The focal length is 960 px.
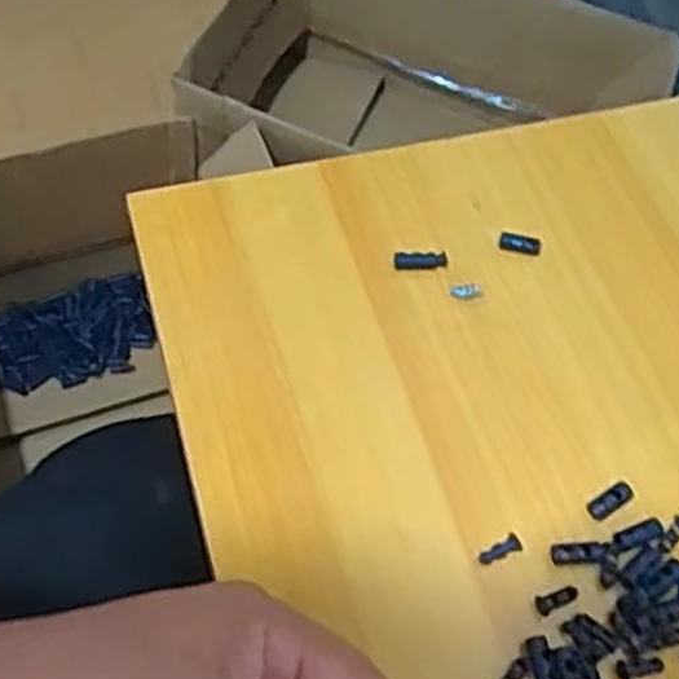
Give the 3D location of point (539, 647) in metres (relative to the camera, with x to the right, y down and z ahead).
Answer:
(0.070, 0.108, 0.370)

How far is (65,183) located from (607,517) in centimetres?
54.8

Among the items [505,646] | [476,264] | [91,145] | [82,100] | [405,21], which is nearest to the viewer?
[505,646]

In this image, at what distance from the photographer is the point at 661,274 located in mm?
458

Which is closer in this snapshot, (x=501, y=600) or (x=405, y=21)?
(x=501, y=600)

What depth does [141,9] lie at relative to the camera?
4.623ft

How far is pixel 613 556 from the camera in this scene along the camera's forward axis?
390 millimetres

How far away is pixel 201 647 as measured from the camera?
26.9 cm

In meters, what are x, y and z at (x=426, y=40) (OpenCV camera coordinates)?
(0.102, -0.349, 1.105)

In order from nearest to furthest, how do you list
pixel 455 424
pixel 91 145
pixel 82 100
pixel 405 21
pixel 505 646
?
pixel 505 646 → pixel 455 424 → pixel 91 145 → pixel 405 21 → pixel 82 100

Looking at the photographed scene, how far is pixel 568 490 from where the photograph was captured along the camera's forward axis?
400mm

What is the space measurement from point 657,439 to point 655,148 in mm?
157

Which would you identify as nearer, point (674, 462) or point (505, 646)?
point (505, 646)

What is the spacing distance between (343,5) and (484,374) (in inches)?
29.89

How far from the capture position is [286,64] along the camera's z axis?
1068mm

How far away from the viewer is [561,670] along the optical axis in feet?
1.202

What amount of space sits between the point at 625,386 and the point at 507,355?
5.0 cm

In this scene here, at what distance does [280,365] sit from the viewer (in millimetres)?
409

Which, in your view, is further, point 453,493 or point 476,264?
point 476,264

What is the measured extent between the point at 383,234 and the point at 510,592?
0.163 metres

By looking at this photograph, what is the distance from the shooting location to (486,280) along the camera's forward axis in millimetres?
446

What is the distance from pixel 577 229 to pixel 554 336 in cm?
5.8

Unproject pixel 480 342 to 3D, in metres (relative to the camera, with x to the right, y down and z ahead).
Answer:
(0.060, 0.000, 0.431)
